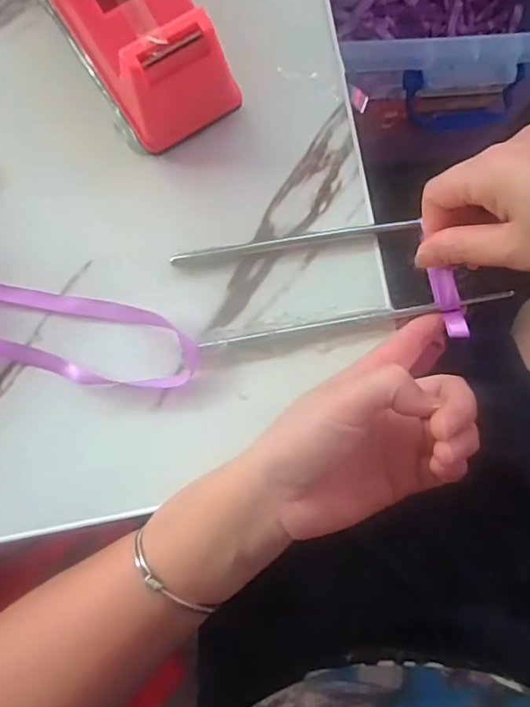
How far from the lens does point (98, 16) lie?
0.265 meters

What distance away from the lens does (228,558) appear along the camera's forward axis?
0.262m

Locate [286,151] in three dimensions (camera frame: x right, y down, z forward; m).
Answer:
(0.014, -0.117, 0.312)

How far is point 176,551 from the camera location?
0.264 m

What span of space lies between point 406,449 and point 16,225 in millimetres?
238

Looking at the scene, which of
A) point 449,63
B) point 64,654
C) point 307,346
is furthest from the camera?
point 449,63

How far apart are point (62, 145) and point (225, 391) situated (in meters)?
0.165

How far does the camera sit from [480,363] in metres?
0.419

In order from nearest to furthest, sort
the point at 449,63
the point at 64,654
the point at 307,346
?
1. the point at 64,654
2. the point at 307,346
3. the point at 449,63

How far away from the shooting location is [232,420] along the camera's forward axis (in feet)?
0.972

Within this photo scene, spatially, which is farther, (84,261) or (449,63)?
(449,63)

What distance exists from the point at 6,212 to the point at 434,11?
1.689ft

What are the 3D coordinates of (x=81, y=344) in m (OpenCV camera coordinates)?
(-0.096, -0.005, 0.300)

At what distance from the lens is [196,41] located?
0.249 meters

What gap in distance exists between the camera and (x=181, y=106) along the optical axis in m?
0.281

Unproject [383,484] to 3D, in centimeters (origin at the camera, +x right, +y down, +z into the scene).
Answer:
(6.0, 6.5, 27.1)

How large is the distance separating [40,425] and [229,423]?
0.099 m

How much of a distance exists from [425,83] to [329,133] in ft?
0.677

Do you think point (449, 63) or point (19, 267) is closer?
point (19, 267)

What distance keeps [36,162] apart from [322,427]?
8.55 inches

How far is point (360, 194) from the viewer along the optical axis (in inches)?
12.14

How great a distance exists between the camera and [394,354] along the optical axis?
28.2cm

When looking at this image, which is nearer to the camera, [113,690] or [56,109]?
[113,690]
